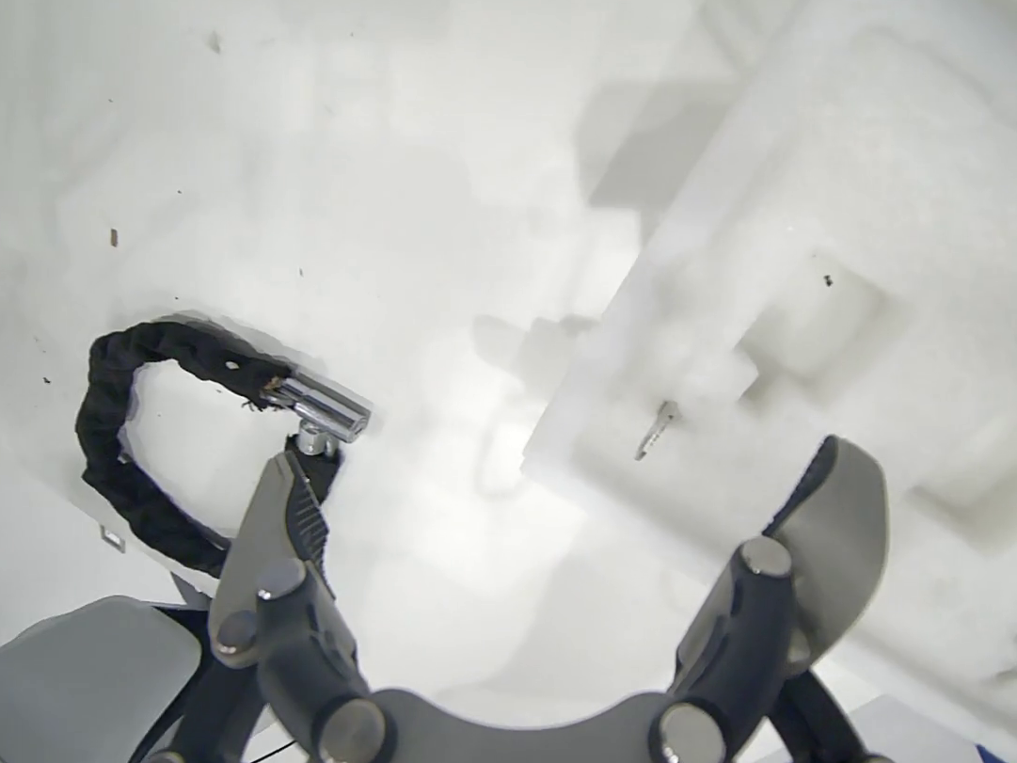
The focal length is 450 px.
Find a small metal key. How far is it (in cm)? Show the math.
Position in the image: (653, 429)
Edges: (638, 446), (677, 404)
Span in pixels = √((677 − 638)² + (446 − 404)²) = 57 px
Physical span ≈ 2.3 cm
Distance = focal length × physical span ÷ span in pixels = 450 × 2.3 ÷ 57 = 18.2 cm
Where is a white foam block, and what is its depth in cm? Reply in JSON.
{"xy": [897, 344], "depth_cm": 14.2}
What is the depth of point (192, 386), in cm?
28.1
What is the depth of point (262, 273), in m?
0.23
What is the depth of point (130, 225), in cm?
24.0
